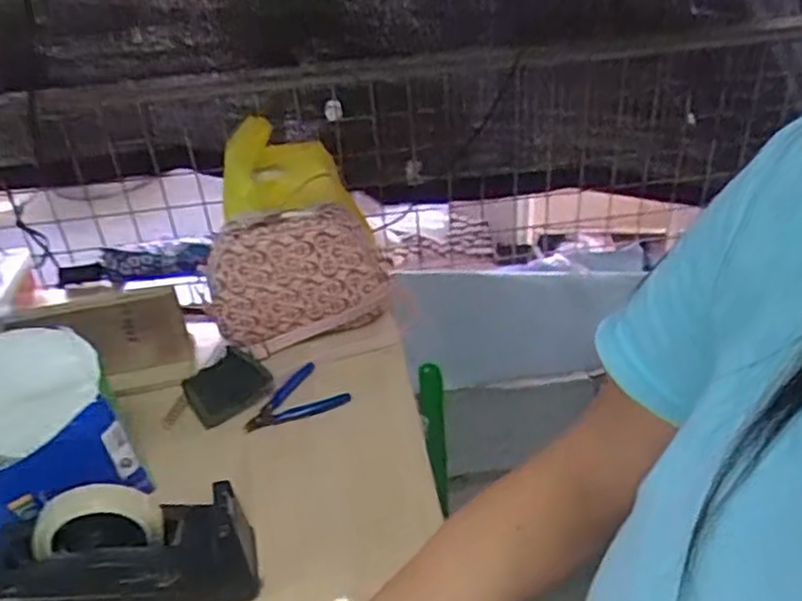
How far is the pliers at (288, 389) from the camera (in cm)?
83.4
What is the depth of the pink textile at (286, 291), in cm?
92.3
